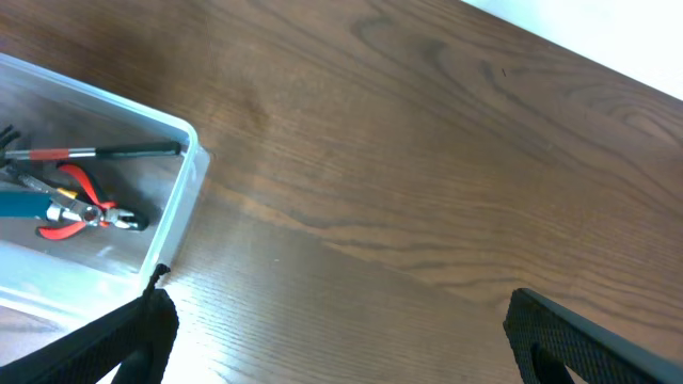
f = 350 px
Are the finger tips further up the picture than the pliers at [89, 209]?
no

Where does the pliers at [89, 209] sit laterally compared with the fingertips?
left: 251 millimetres

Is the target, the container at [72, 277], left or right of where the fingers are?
left

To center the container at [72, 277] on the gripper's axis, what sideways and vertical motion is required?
left: 286 millimetres; down: 166 millimetres

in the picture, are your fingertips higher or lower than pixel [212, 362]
higher

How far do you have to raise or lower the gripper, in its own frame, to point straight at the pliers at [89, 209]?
down: 89 millimetres

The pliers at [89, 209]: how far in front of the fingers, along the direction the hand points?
231 millimetres

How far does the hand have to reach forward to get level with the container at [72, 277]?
220 millimetres

